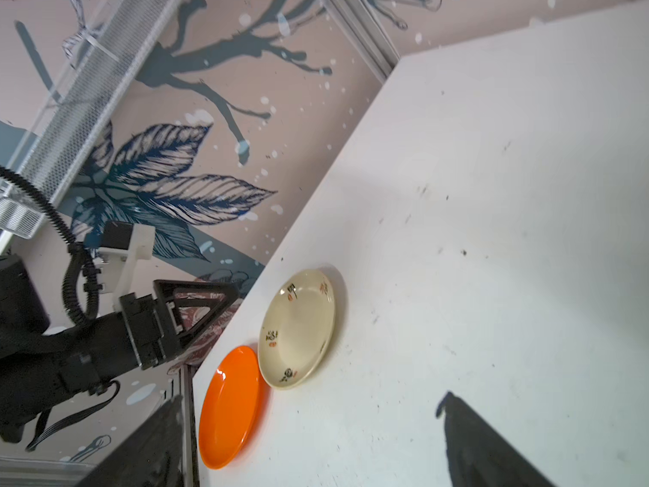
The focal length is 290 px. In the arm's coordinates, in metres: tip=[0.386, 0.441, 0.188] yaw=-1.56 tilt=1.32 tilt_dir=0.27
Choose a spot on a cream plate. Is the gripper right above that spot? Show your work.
Cream plate: pixel (297, 325)
Going straight down, the gripper lands at: (503, 468)
Error right in the picture ≈ -0.204 m
Error up in the picture ≈ 0.176 m
Picture right, in the arm's axes = (cos(yaw), sin(yaw)) = (cos(-1.56), sin(-1.56)) = (0.011, -1.000)
Picture up, in the arm's axes = (-sin(yaw), cos(yaw)) = (1.000, 0.011)
Move = error right · picture right + error up · picture up = -0.204 · (0.011, -1.000) + 0.176 · (1.000, 0.011) = (0.174, 0.206) m
Target = tip + move = (0.386, 0.441) + (0.174, 0.206) = (0.560, 0.647) m
Distance to move = √(0.174² + 0.206²) = 0.270 m
Lined up (within 0.02 m)? 0.270 ≥ 0.02, so no
